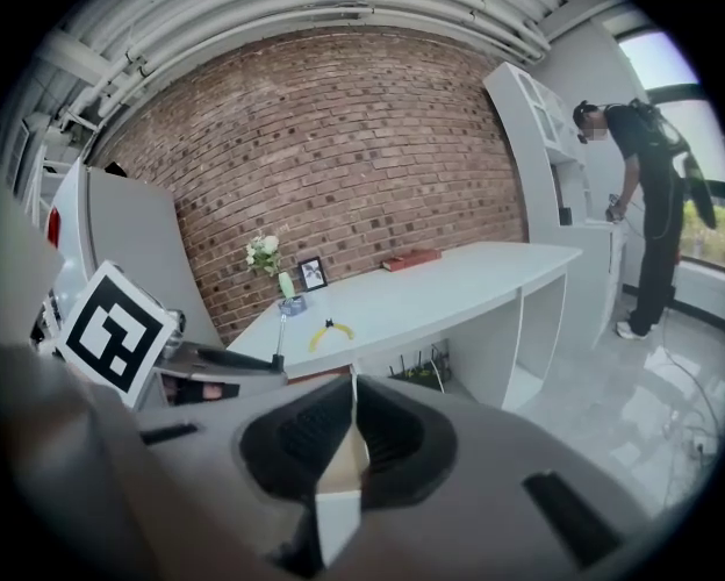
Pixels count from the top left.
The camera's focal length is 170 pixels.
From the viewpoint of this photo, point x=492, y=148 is eight hundred twenty-one millimetres away.
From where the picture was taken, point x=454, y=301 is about three hundred forty-seven millimetres away.
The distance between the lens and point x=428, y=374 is nine hundred fifty-nine millimetres.
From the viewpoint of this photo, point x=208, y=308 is seven hundred ninety-one millimetres away.
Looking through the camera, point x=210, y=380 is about one hundred millimetres away.
